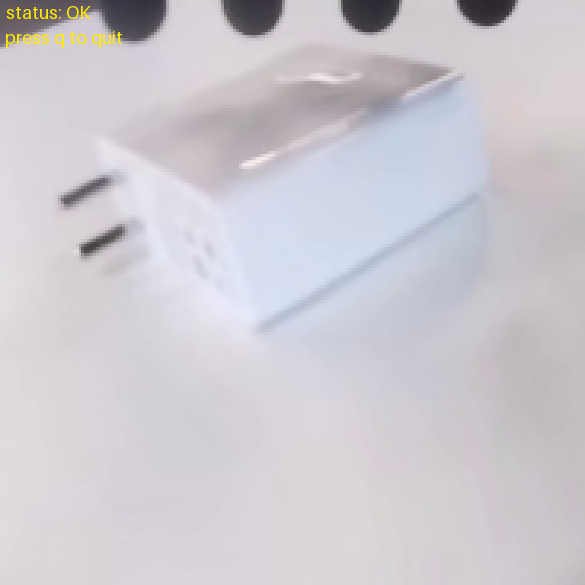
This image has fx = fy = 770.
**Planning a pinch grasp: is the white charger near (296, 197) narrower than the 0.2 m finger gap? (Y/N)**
Y.

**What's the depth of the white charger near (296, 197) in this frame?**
0.127 m.

